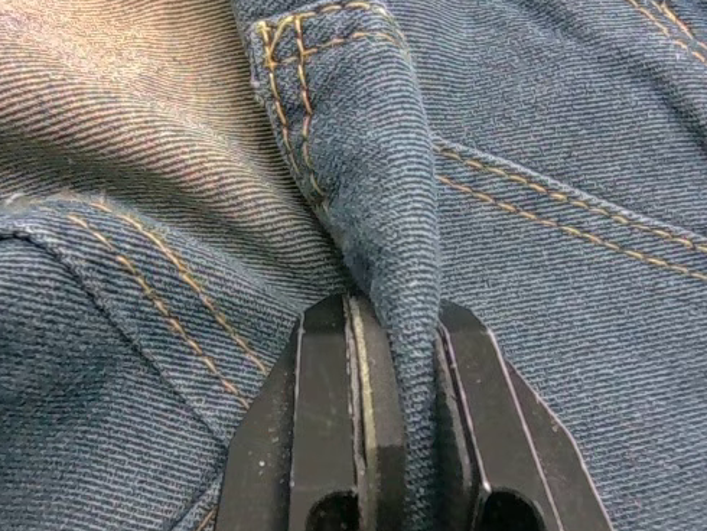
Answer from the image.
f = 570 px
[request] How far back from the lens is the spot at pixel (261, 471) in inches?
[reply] It's 2.4 in away.
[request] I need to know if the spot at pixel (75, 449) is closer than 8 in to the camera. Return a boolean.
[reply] true
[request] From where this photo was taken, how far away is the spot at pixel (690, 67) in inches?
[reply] 4.6 in or so.
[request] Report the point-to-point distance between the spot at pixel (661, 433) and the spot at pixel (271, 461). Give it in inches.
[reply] It comes to 2.6 in.
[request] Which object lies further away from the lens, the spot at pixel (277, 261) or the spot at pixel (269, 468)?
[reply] It would be the spot at pixel (277, 261).
